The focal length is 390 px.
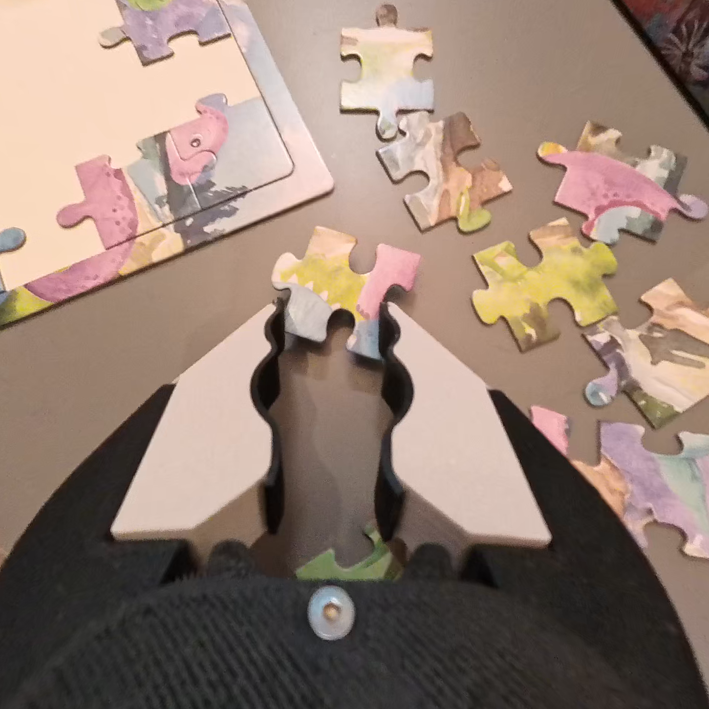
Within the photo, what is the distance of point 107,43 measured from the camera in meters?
0.185

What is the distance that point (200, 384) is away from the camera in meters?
0.092

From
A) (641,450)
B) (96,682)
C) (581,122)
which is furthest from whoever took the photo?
(581,122)

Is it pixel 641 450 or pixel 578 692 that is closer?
pixel 578 692

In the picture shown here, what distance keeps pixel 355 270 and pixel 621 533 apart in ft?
0.429

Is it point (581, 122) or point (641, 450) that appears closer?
point (641, 450)

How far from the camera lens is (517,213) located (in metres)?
0.179

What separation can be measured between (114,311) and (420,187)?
148 millimetres

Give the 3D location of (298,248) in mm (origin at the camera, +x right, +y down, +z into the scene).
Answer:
(-26, -48, 172)

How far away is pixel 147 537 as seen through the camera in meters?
0.062

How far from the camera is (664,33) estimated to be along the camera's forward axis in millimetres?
186

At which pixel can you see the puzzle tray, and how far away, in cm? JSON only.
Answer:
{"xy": [311, 181], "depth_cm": 17.7}

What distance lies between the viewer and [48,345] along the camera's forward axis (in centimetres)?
16.3

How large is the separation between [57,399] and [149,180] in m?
0.105

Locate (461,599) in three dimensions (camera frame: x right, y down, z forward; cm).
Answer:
(1.4, 3.1, 5.3)

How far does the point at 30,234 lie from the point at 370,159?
0.160 metres

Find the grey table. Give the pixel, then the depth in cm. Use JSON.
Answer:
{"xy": [118, 404], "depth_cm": 15.9}

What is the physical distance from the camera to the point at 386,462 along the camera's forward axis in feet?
0.254

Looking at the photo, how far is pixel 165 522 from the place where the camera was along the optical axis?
0.064m
